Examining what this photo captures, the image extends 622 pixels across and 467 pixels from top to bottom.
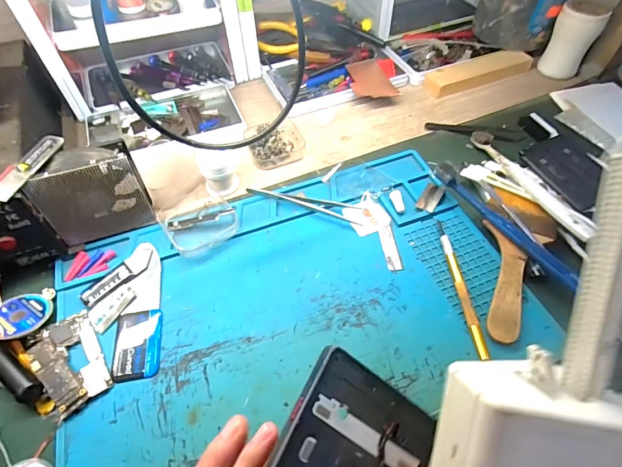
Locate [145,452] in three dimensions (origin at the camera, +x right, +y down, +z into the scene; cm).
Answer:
(-11.2, 14.8, 25.6)

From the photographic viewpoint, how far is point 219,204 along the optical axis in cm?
37.4

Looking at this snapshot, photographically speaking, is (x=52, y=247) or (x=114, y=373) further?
(x=52, y=247)

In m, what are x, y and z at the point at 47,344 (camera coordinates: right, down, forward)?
(-0.206, 0.087, 0.295)

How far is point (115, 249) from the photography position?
35.1 centimetres

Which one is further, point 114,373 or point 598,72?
point 598,72

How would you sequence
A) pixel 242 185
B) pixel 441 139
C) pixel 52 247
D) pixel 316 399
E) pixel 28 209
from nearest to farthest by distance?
pixel 316 399, pixel 28 209, pixel 52 247, pixel 242 185, pixel 441 139

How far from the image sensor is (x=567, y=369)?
0.161m

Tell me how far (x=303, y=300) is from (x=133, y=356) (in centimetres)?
14.0

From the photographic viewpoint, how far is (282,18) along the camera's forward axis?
1.778 ft

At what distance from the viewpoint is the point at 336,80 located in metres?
0.517

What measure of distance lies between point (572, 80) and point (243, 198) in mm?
491

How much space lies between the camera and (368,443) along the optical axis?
0.178 metres

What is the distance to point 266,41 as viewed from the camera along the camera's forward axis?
1.697 feet

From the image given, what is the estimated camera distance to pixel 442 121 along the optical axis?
46.6 centimetres

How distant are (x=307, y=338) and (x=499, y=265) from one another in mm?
182

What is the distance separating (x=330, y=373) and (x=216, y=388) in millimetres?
139

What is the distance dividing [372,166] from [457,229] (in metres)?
0.110

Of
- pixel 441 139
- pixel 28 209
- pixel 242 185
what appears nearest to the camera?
pixel 28 209

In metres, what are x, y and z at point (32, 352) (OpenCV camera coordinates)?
(-0.214, 0.092, 0.290)

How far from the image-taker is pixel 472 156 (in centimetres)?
42.6

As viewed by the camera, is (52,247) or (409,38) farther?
(409,38)

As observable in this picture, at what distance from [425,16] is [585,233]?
1.791 feet
